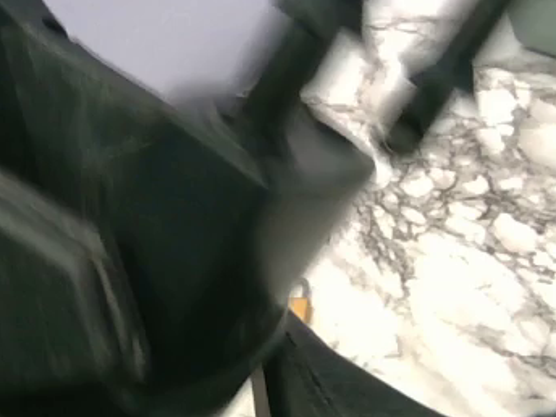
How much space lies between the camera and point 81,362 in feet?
0.201

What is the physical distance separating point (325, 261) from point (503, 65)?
243 mm

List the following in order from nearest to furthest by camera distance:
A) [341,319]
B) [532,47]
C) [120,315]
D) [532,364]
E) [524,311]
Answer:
[120,315] → [532,364] → [524,311] → [341,319] → [532,47]

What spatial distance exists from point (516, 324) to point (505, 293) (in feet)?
0.080

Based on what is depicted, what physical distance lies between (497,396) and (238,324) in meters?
0.351

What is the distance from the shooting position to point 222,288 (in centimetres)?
6.8

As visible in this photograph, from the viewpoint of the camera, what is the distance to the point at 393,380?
414 millimetres

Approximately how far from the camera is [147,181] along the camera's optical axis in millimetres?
67

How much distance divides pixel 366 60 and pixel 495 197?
249 mm

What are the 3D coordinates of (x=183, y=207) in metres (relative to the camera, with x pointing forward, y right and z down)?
(0.066, -0.010, 0.000)

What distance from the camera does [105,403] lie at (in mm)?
68

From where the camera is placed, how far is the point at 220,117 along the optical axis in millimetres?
70

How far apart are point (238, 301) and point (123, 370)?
0.015 m

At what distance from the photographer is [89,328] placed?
0.061 metres

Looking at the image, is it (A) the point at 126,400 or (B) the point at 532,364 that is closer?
(A) the point at 126,400

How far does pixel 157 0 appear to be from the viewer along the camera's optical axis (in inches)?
27.88

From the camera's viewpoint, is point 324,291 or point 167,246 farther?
point 324,291

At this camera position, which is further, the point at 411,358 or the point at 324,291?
the point at 324,291

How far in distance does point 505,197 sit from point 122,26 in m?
0.447

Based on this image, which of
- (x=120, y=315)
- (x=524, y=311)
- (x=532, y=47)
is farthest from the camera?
(x=532, y=47)

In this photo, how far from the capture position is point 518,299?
422 mm

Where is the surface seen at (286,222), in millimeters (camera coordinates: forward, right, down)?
(68, 1, 1)

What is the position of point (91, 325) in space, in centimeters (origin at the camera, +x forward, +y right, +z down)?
(6.1, -1.9, 1.2)
